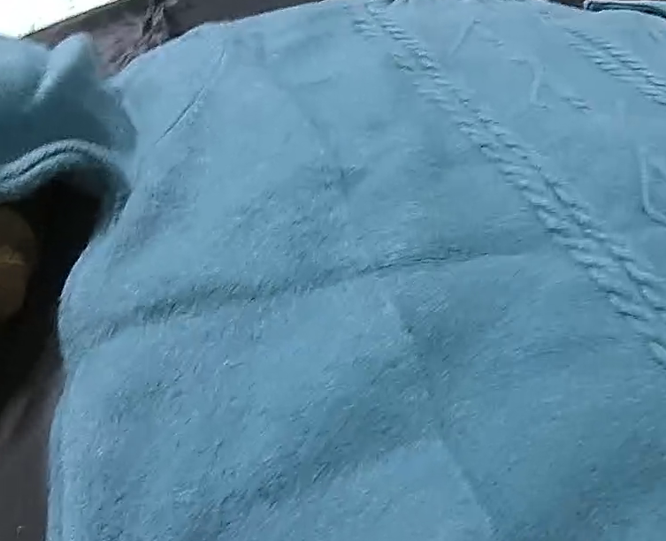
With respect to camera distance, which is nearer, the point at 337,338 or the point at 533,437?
the point at 533,437

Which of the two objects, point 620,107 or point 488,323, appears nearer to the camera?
point 488,323

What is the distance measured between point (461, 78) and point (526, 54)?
66mm

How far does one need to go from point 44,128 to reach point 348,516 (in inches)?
7.10

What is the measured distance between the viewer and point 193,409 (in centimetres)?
12.6

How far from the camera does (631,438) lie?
4.53 inches

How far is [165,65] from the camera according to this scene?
0.890ft

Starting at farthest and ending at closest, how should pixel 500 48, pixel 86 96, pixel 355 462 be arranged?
pixel 500 48, pixel 86 96, pixel 355 462

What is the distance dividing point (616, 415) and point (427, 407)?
0.049 meters

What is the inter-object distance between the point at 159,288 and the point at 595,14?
1.325 ft

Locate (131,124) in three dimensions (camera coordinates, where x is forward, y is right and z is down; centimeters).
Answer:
(23.7, -9.3, -7.3)

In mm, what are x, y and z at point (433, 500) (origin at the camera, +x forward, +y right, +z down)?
(108, 22, 49)

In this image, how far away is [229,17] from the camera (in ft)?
1.249

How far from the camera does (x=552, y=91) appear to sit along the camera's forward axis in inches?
10.01

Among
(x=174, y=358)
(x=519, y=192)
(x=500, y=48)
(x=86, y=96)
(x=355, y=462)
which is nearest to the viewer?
(x=355, y=462)

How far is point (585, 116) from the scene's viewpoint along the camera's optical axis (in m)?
0.234

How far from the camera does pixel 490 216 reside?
0.572ft

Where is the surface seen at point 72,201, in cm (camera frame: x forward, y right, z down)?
(20.5, -10.5, -3.4)

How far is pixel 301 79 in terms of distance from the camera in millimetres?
264

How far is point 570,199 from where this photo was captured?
182 mm

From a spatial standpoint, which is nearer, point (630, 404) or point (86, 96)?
point (630, 404)

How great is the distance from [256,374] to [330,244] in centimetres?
4.9

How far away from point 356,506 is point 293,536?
0.051 feet
